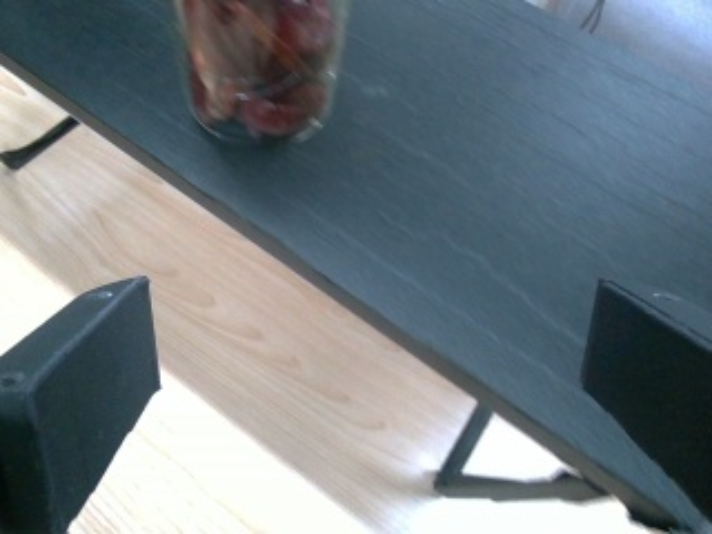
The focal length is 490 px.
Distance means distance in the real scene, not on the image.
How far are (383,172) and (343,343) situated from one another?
21.9cm

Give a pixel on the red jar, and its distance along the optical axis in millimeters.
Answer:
(263, 67), 163 millimeters

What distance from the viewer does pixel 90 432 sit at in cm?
7.0

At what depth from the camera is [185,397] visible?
36.1cm

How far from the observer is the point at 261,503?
0.34m

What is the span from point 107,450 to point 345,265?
115 mm

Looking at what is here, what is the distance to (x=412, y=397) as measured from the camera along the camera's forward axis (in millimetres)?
385

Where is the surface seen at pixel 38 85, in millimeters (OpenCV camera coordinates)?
(-144, -82, 210)

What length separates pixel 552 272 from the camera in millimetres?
190

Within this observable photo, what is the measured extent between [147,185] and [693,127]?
0.40 meters

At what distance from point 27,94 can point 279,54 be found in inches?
16.53

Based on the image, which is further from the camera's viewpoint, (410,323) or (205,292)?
(205,292)

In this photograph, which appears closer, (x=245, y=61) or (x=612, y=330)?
(x=612, y=330)

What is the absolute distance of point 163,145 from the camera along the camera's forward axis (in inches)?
7.58

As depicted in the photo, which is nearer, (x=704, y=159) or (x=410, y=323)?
(x=410, y=323)

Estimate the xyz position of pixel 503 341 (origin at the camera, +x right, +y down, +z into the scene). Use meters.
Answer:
(0.052, 0.027, 0.176)

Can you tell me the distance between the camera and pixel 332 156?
200 mm

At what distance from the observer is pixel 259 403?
1.202ft
